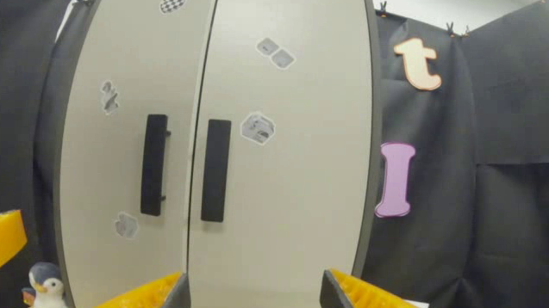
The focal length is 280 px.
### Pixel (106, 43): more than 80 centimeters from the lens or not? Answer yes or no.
No

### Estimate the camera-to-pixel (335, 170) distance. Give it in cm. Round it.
38 centimeters

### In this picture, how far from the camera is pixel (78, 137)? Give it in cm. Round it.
36 centimeters

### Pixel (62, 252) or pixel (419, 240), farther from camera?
Pixel (419, 240)

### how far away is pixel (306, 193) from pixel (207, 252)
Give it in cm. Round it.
17 centimeters

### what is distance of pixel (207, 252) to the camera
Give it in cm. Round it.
36 centimeters

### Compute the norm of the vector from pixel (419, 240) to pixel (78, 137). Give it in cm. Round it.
114 centimeters

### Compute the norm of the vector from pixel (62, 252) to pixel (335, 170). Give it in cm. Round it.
50 centimeters

